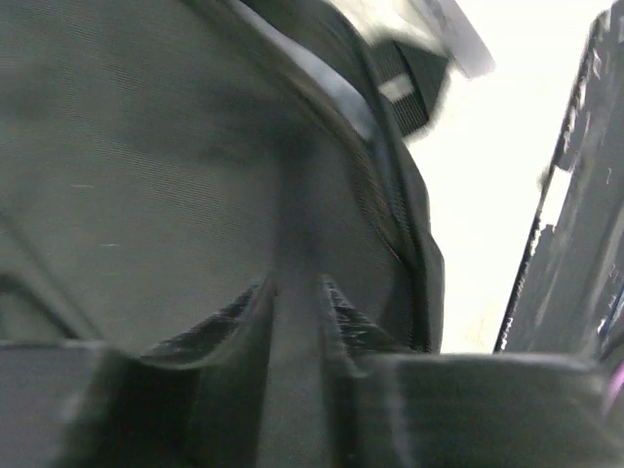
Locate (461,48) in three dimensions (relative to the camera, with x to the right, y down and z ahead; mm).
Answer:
(78, -97, 195)

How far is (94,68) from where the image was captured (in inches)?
7.34

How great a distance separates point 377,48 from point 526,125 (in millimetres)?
92

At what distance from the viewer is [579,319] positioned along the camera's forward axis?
23.5 centimetres

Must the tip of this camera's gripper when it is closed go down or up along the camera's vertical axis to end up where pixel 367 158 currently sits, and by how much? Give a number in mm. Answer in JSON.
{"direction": "up", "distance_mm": 59}

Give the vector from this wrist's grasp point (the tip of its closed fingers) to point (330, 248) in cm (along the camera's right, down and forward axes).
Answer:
(1.7, -1.1, 6.7)

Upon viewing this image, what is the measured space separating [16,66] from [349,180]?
0.170 meters

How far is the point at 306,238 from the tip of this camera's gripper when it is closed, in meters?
0.068

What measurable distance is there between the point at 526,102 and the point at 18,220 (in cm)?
27.3

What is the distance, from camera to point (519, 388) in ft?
0.105

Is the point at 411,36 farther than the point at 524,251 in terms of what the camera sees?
No

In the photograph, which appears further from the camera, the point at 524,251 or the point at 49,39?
the point at 524,251

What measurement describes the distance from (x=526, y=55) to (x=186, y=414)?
0.759ft

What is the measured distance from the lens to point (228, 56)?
0.192m

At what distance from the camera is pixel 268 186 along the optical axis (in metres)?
0.210

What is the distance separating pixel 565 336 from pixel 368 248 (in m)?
0.142

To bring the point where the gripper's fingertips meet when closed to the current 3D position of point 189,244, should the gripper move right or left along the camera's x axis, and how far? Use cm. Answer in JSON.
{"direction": "left", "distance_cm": 6.1}

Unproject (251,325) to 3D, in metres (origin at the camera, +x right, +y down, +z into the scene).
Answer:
(-0.015, 0.022, 0.094)

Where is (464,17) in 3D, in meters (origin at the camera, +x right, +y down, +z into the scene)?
(0.078, -0.111, 0.191)

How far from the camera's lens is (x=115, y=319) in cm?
21.1

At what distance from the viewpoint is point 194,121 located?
20.1 cm

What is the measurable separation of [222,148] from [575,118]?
192mm

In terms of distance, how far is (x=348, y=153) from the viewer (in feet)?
0.664

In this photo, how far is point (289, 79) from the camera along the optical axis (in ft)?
0.628
